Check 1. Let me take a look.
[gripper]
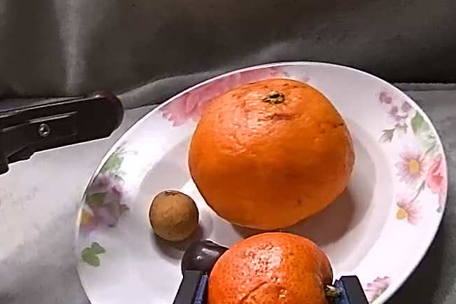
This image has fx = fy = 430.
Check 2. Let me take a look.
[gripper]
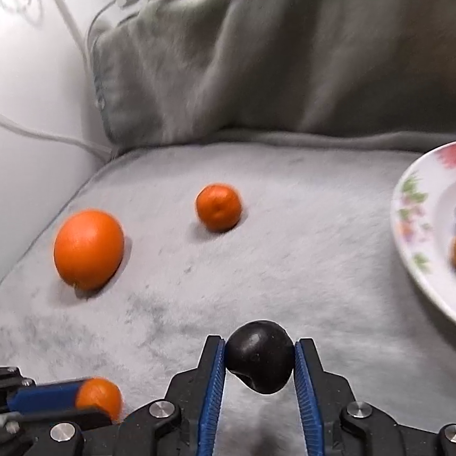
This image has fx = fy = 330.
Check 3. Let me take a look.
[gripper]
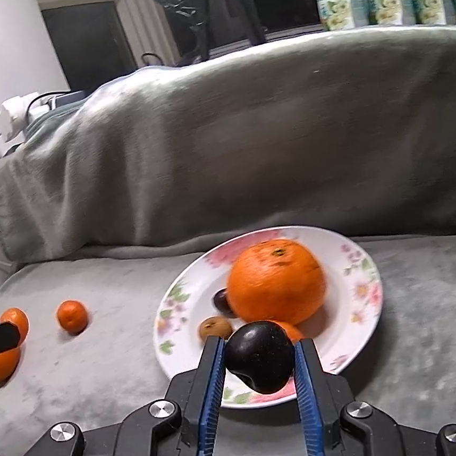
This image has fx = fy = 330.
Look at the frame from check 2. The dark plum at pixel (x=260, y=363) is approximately 2.7 centimeters in width.
